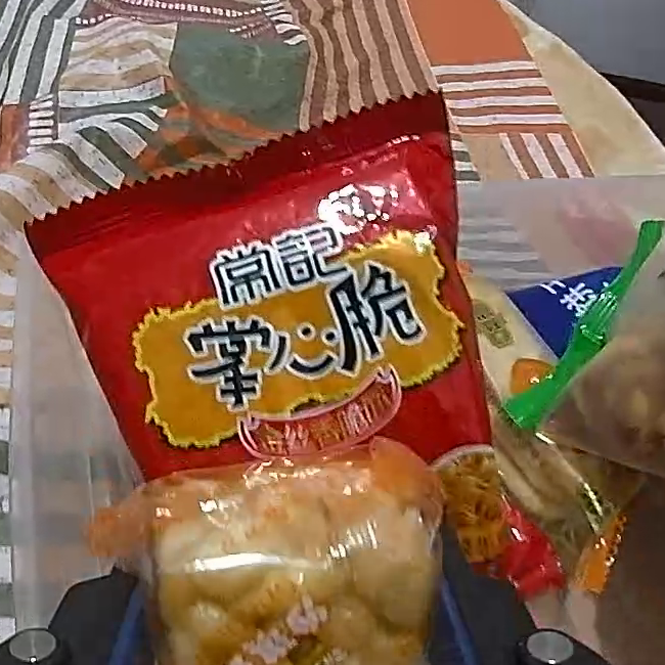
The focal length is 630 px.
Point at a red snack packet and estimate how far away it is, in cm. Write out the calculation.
Pixel: (279, 303)
Opposite edges: (100, 381), (473, 325)
Size in pixels = √((473 − 100)² + (381 − 325)²) = 377 px
True size ≈ 7.4 cm
Depth = focal length × true size ÷ size in pixels = 630 × 7.4 ÷ 377 = 12.4 cm
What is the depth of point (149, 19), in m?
0.508
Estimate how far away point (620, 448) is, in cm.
13.2
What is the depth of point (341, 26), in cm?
51.7
